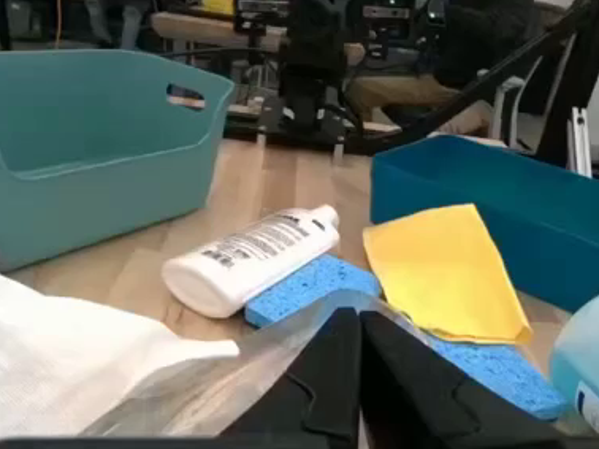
How much approach distance remains between the fingertips and the cloth located at (433, 254)?
1: 451 mm
2: 297 mm
2
Is the cloth located at (433, 254) sitting left or right of the fingertips?
1: right
2: left
1
How far from the tips of my gripper is the small blue sponge located at (328, 276)?
1: 289 mm
2: 608 mm
1
